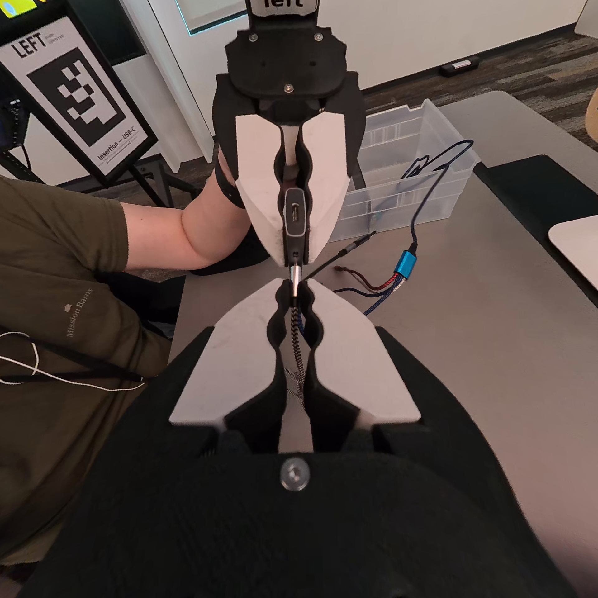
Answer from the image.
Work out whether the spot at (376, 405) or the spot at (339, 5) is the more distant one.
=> spot at (339, 5)
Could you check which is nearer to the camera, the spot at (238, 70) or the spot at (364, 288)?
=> spot at (238, 70)
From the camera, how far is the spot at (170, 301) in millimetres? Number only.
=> 617
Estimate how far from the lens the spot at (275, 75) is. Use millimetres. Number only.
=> 150
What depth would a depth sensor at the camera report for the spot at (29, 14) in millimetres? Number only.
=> 516
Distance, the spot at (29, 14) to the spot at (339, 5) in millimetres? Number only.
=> 2378
